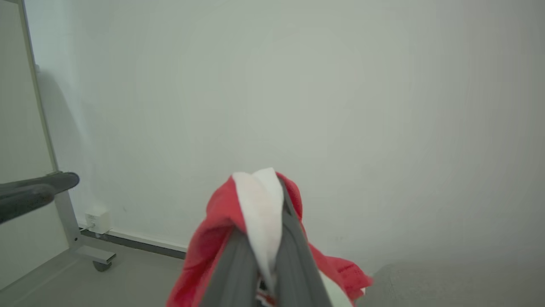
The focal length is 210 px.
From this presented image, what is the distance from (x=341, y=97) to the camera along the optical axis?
0.53m

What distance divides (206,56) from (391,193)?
2.120 feet

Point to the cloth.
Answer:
(259,213)

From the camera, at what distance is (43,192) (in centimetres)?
13.0

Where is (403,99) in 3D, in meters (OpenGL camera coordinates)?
(0.323, 0.173, -0.495)

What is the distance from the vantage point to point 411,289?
0.33m

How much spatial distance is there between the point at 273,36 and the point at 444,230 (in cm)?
70.3

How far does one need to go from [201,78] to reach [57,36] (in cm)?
58.9

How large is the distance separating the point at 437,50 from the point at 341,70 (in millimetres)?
213

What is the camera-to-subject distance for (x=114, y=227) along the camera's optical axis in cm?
88.4

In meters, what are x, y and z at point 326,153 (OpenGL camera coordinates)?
(0.155, 0.047, -0.581)

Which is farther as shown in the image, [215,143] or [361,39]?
[215,143]

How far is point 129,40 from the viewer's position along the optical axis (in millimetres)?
624

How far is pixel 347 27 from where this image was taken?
482mm

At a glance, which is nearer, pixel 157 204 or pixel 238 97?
pixel 238 97

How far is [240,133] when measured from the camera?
0.63 m

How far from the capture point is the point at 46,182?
0.13 metres

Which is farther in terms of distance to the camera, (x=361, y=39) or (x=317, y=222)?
(x=317, y=222)
